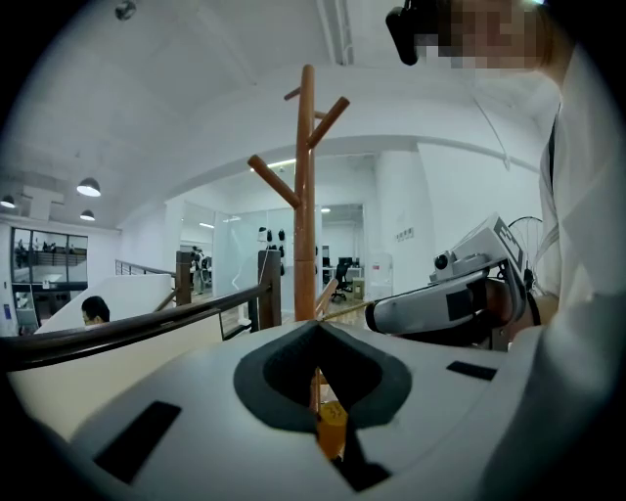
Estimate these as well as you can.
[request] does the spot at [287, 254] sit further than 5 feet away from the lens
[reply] Yes
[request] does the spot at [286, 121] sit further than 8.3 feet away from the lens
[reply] No
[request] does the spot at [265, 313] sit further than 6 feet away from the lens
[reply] No
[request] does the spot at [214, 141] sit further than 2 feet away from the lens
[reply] Yes
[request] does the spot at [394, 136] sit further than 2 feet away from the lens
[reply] Yes
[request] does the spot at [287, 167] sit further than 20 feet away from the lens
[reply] No
